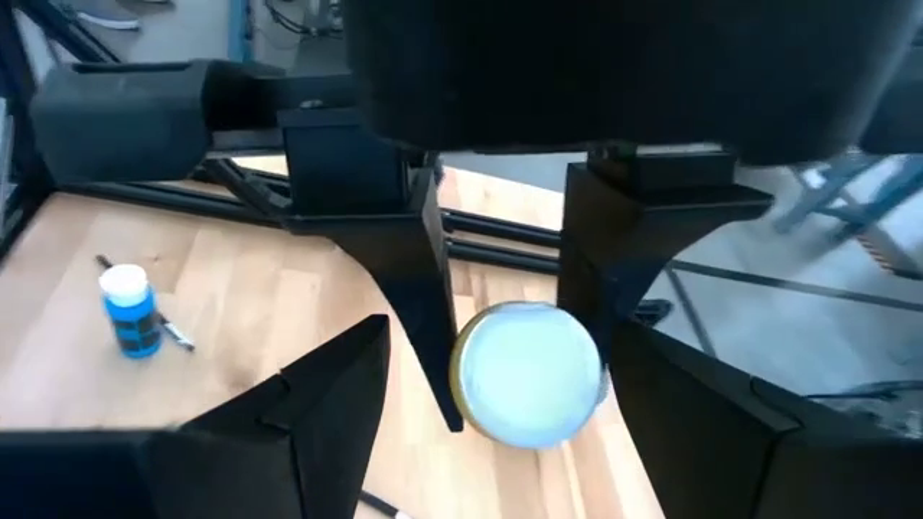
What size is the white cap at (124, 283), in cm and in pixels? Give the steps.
True span: about 3.2 cm
Edge pixels: (124, 264), (124, 306)
Apparent span = 306 - 264 = 42 px
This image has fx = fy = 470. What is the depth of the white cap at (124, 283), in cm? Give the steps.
Distance from the camera = focal length * true span / apparent span = 470 * 3.2 / 42 = 35.8 cm
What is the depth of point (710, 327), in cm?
209.2
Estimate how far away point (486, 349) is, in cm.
9.0
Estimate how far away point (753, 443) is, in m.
0.06
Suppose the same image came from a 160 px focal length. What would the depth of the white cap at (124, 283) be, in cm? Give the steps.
Distance from the camera = focal length * true span / apparent span = 160 * 3.2 / 42 = 12.2 cm
